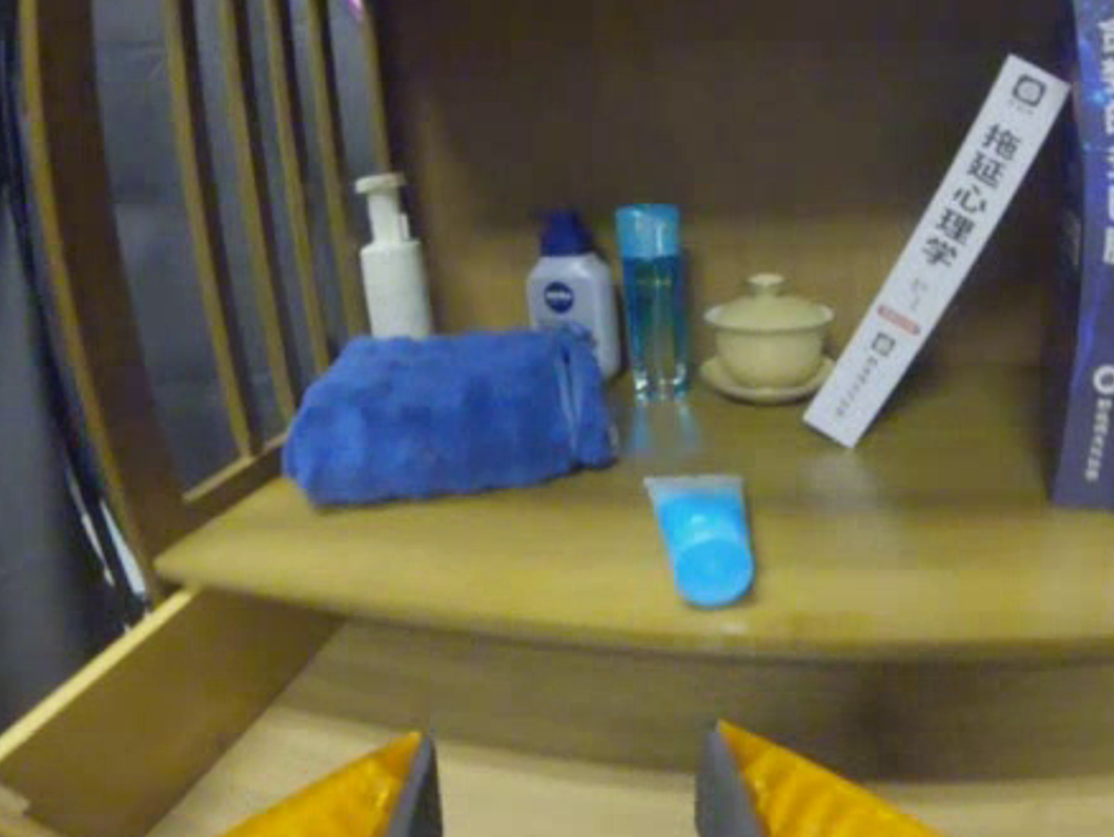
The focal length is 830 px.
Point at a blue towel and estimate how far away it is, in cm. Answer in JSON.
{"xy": [443, 415], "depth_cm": 41.6}
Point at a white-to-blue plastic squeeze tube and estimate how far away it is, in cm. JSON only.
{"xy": [693, 497], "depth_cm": 36.6}
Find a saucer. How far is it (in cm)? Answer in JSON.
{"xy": [715, 377], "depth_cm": 54.4}
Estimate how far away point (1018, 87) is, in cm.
32.4
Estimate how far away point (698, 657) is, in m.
0.445
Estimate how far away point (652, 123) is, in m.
0.561
